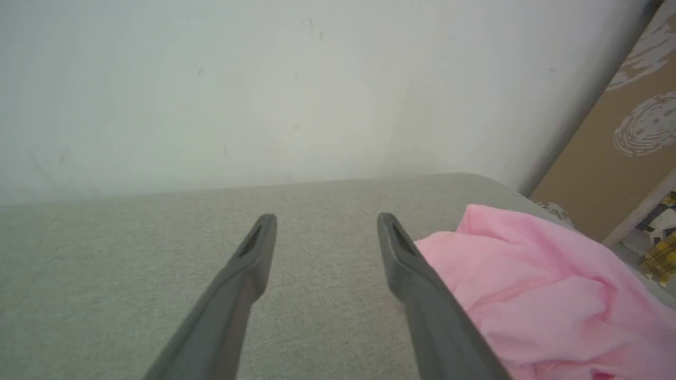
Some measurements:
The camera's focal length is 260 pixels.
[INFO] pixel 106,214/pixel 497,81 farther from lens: pixel 497,81
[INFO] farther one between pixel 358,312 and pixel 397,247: pixel 358,312
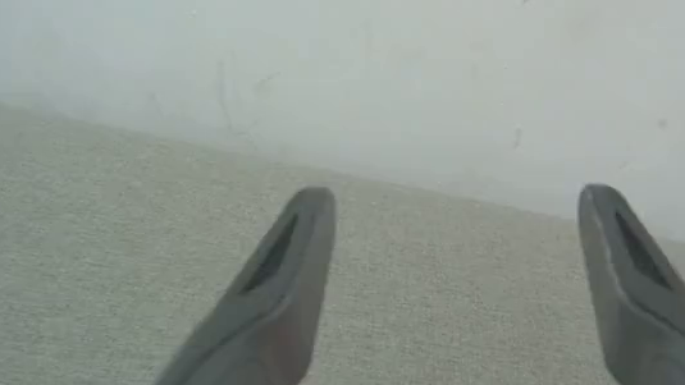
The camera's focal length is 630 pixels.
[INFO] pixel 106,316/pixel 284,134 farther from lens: pixel 284,134
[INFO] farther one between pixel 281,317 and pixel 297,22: pixel 297,22
